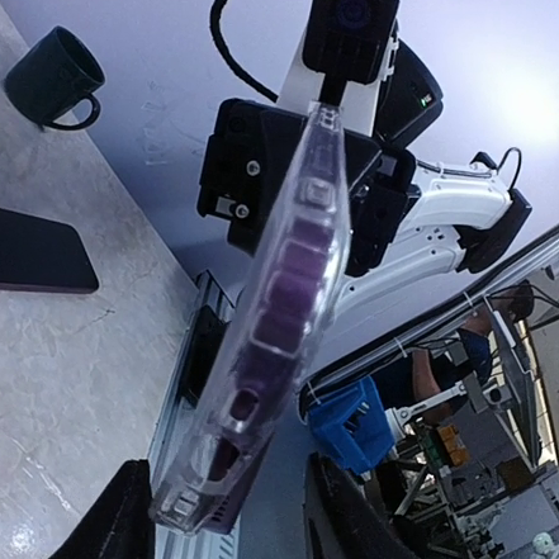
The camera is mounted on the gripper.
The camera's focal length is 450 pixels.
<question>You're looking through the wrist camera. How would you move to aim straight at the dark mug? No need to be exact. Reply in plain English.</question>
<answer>In the wrist camera view, aligning the jaws with the dark mug takes a move of 17 centimetres left and 7 centimetres up.</answer>
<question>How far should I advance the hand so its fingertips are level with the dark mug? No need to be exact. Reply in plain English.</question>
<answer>Ignoring sideways offset, the dark mug is ahead of the fingertips along the approach axis by 41 centimetres.</answer>
